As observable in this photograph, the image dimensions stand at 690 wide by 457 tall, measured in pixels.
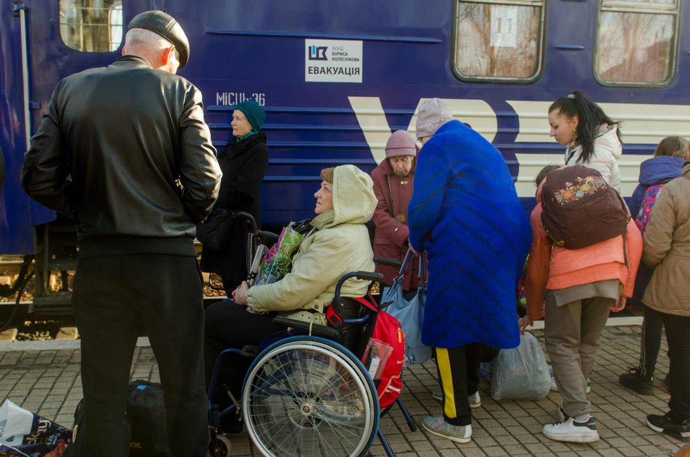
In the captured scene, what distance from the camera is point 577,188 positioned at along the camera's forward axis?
3197 mm

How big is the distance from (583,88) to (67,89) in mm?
4660

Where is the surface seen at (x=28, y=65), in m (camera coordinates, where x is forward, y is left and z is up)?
(4.64, 2.40, 1.24)

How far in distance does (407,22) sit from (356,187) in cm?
260

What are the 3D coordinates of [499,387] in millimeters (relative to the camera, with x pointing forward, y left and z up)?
(3820, -967, -993)

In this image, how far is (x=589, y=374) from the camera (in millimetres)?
4230

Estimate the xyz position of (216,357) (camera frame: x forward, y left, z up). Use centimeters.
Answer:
(312, 65, -66)

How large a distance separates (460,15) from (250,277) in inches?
129

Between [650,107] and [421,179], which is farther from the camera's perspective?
[650,107]

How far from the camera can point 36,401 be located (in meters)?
3.68

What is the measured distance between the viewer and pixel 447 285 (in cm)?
327

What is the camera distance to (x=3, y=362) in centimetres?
426

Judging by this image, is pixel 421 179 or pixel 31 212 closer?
pixel 421 179

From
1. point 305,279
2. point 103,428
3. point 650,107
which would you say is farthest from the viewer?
point 650,107

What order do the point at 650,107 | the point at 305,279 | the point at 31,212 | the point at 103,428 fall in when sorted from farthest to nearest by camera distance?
the point at 650,107
the point at 31,212
the point at 305,279
the point at 103,428

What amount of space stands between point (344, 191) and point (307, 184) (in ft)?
7.04

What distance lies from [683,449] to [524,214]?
52.9 inches

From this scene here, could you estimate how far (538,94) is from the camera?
5.47 m

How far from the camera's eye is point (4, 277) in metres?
5.88

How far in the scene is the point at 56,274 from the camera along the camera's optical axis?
220 inches

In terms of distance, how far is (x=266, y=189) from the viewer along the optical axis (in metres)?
5.12

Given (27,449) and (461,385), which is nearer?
(27,449)

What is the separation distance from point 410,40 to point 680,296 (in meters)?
2.93
